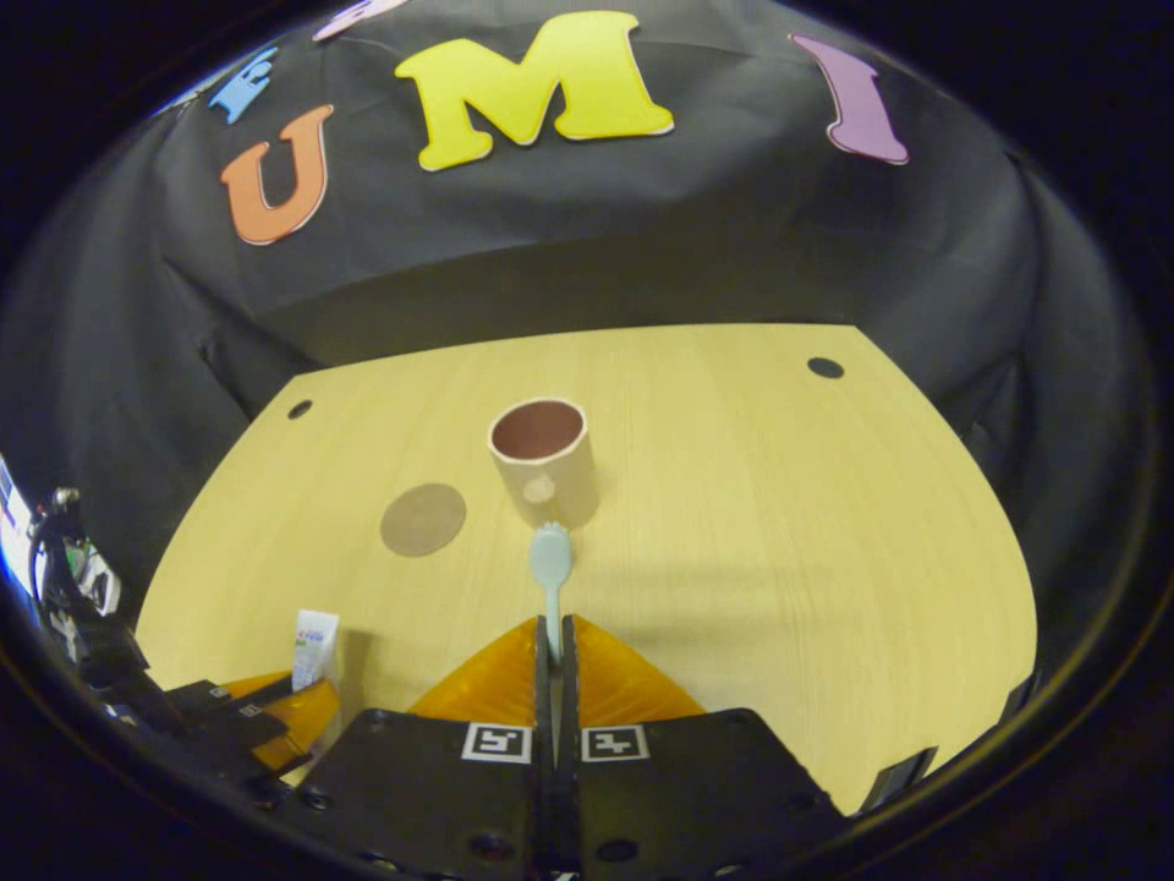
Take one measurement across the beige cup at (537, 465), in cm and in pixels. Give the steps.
Real size ≈ 6.3 cm
Edges: (501, 471), (591, 457)
Size in the image = √((591 - 501)² + (471 - 457)²) = 91 px
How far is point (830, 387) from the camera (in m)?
0.39
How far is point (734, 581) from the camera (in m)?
0.26
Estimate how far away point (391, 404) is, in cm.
53.4
